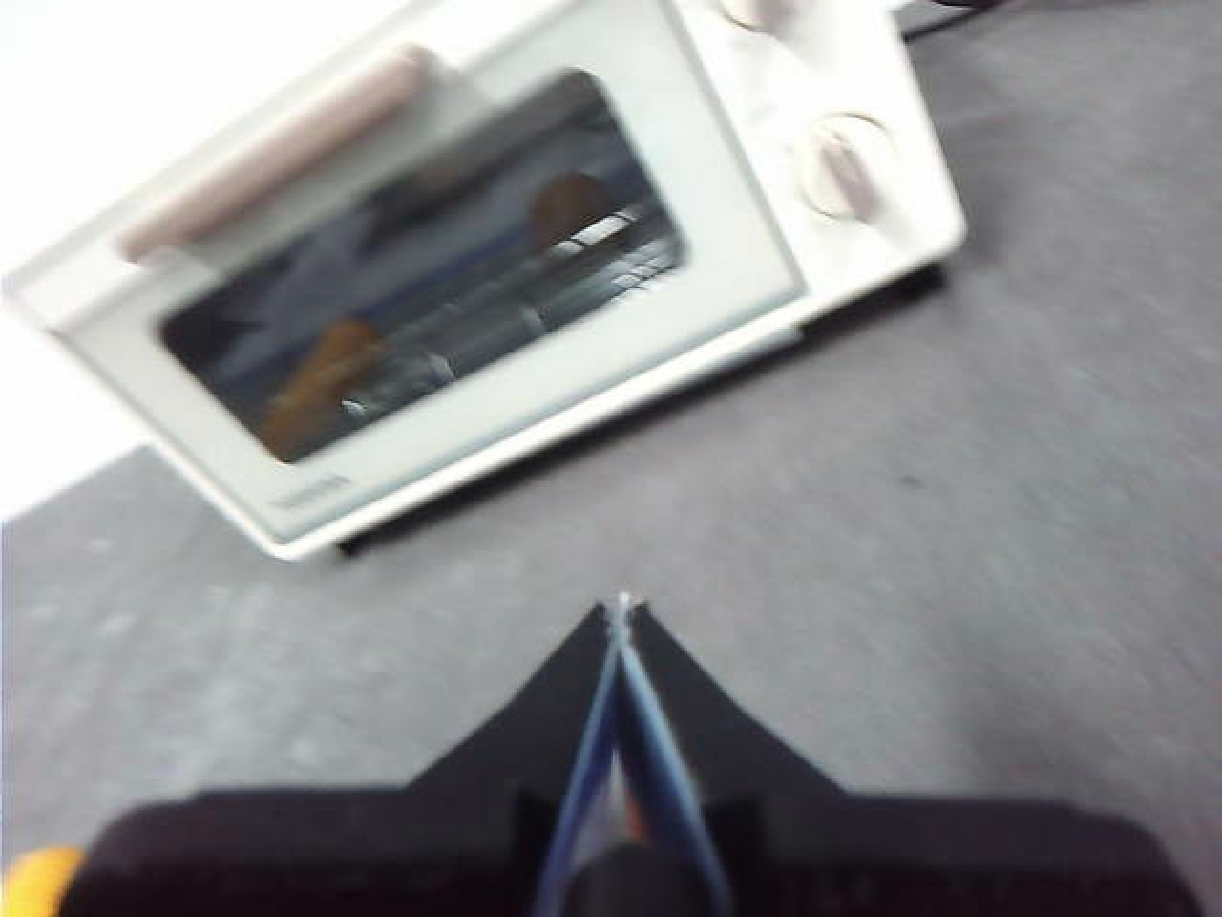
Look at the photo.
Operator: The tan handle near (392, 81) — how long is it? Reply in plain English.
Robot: Roughly 0.13 metres at its longest.
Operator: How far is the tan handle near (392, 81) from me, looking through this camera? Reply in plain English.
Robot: About 0.28 metres from the camera.
